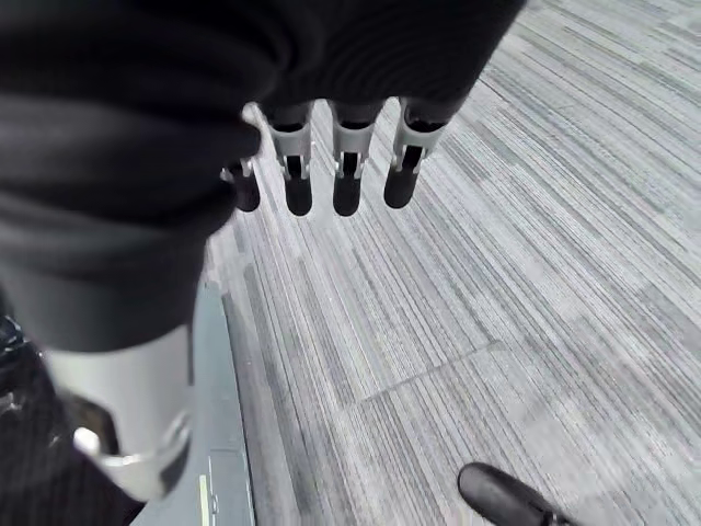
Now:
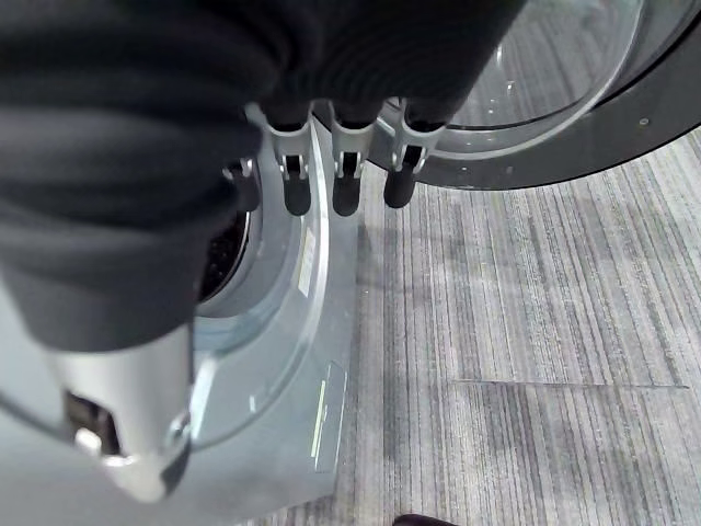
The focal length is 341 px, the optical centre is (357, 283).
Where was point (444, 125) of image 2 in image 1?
on the gripper
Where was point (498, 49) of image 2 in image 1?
on the gripper
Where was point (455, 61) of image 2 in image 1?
on the gripper
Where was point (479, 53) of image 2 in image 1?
on the gripper
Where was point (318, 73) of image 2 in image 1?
on the gripper
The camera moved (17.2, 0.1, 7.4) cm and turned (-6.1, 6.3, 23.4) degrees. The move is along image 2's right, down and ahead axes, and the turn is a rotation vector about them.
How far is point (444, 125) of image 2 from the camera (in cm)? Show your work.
Match in image 1: it moves with the camera, so can't triangulate
Estimated depth ~ 5.4 cm
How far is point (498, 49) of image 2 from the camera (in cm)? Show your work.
Match in image 1: it moves with the camera, so can't triangulate
Estimated depth ~ 4.1 cm
